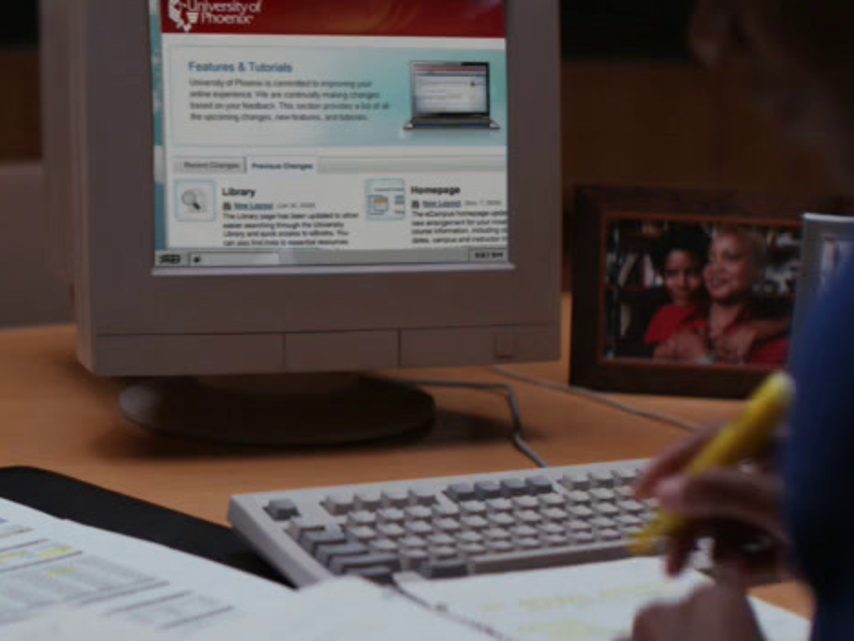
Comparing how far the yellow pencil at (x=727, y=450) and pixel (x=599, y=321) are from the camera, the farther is pixel (x=599, y=321).
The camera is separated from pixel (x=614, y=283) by two hundred thirty-one centimetres.
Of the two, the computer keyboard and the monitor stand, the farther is the monitor stand.
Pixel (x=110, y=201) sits two hundred five centimetres from the camera.
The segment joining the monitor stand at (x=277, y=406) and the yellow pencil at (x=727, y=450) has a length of eighty-five centimetres.
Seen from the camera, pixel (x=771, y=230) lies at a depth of two hundred twenty-eight centimetres.
